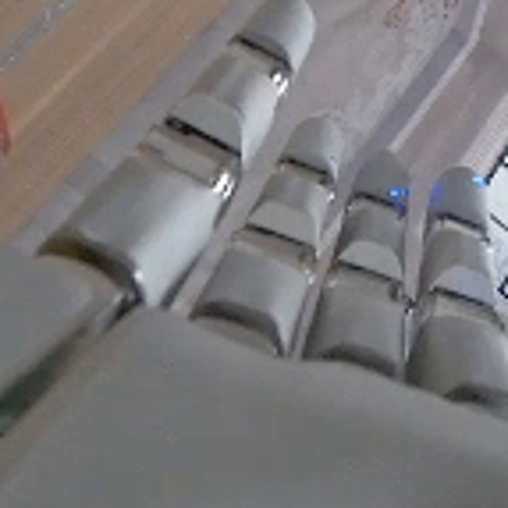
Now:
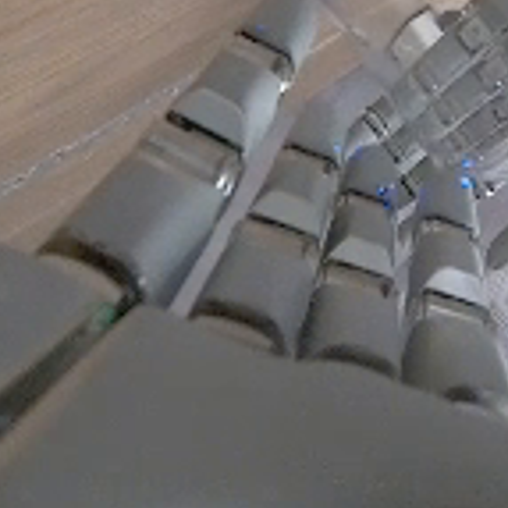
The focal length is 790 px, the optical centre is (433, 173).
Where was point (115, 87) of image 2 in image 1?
out of view
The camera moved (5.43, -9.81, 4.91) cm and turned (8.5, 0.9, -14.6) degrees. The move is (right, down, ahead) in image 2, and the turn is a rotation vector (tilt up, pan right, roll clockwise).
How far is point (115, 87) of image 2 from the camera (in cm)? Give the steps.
Same point in image 1: out of view, so can't triangulate
Depth by eye ≈ 42.3 cm
